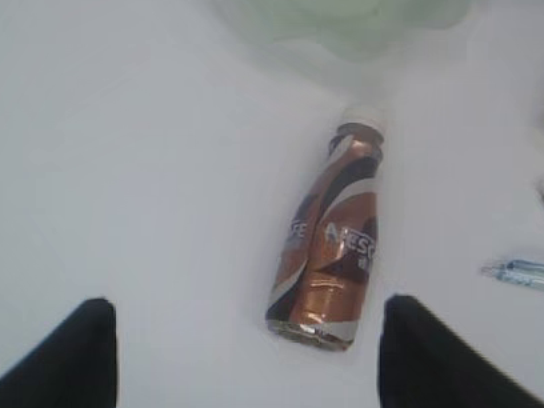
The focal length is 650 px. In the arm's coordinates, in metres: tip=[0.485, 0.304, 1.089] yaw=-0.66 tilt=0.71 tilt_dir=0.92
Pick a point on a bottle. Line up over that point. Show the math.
Bottle: at (330, 250)
Going straight down, the gripper lands at: (244, 387)
Offset right in the picture ≈ 0.051 m
Offset up in the picture ≈ 0.078 m
Picture right, in the arm's axes = (cos(yaw), sin(yaw)) = (cos(-0.66), sin(-0.66)) = (0.790, -0.613)
Picture up, in the arm's axes = (-sin(yaw), cos(yaw)) = (0.613, 0.790)
Move = offset right * picture right + offset up * picture up = 0.051 * (0.790, -0.613) + 0.078 * (0.613, 0.790) = (0.088, 0.030) m
Target = tip + move = (0.485, 0.304) + (0.088, 0.030) = (0.573, 0.334) m
Length of the move = sqrt(0.088^2 + 0.030^2) = 0.093 m
Lined up already (within 0.02 m)? 0.093 >= 0.02, so no
